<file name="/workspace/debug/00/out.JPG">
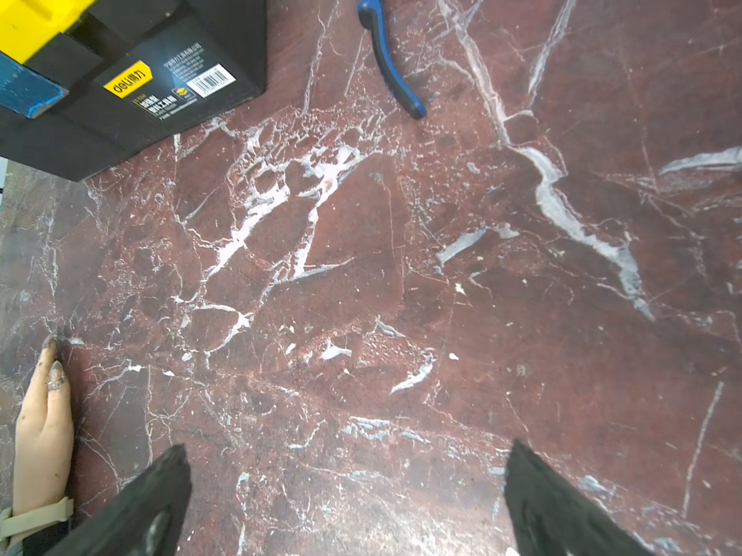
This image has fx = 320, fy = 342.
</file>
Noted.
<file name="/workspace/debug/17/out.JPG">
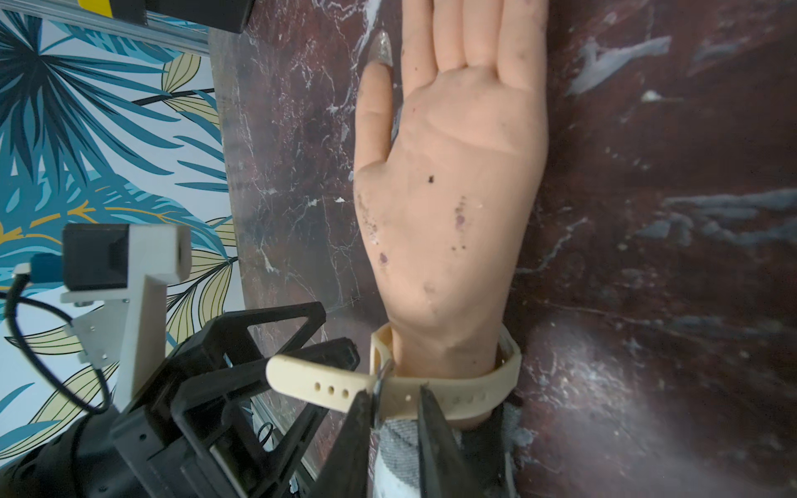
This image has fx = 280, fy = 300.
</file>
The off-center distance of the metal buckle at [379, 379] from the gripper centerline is 0.5 cm to the left.
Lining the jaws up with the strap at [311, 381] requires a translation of 2.9 cm to the left and 0.3 cm up.
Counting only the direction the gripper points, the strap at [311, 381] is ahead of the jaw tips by 0.6 cm.
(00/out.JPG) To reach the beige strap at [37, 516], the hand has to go left.
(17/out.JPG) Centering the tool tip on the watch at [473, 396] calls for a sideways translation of 2.8 cm to the right.
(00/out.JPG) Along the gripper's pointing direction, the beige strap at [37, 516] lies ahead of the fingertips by 11.5 cm.
